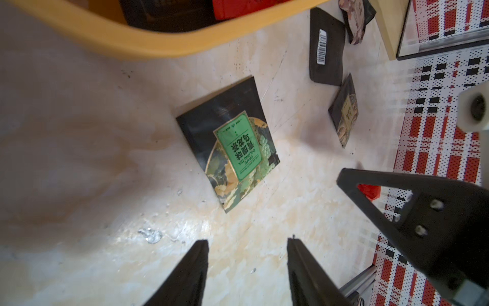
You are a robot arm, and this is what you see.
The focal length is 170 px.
Prompt: Robot, is the shallow yellow plastic tub at pixel (x=97, y=27) under 20 cm from your finger tips?
Response: Yes.

